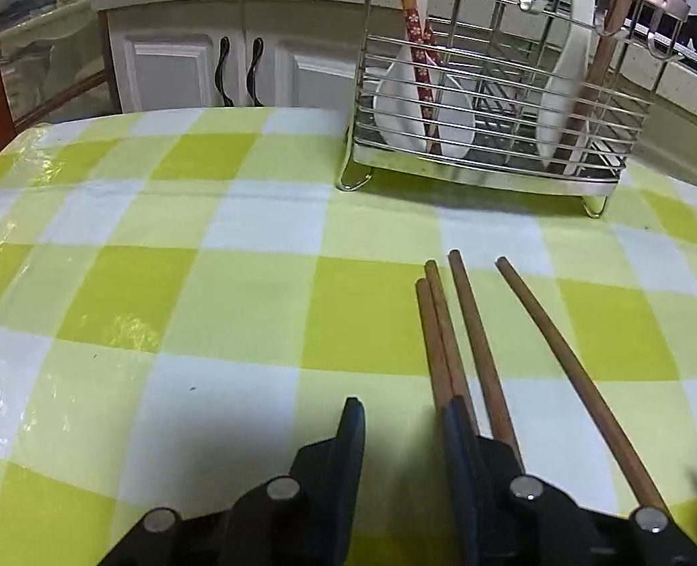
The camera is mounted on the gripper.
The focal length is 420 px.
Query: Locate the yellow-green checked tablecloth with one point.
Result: (x=138, y=297)
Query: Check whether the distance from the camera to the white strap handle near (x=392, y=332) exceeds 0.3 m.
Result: White strap handle not visible.
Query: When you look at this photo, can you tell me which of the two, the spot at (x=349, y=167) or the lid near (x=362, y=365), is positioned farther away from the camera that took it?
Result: No lid in this image.
